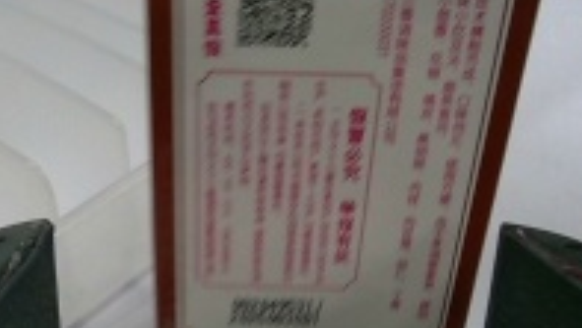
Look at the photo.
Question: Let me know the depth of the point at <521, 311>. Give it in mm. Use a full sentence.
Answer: The distance from the camera to the point at <521, 311> is 95 millimetres.

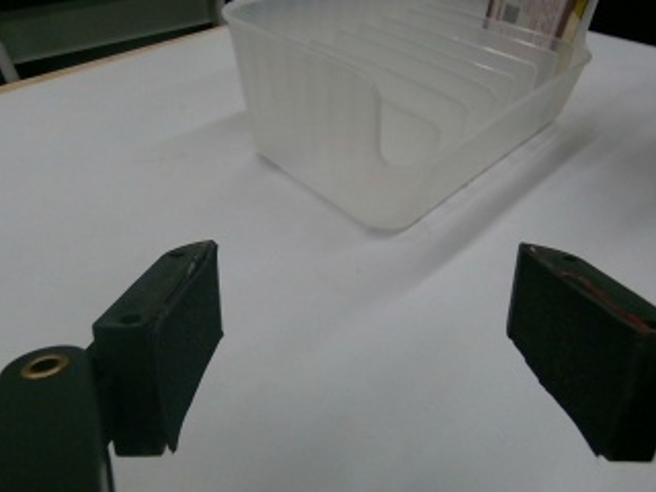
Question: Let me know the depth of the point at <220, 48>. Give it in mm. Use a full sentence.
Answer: The distance from the camera to the point at <220, 48> is 441 millimetres.

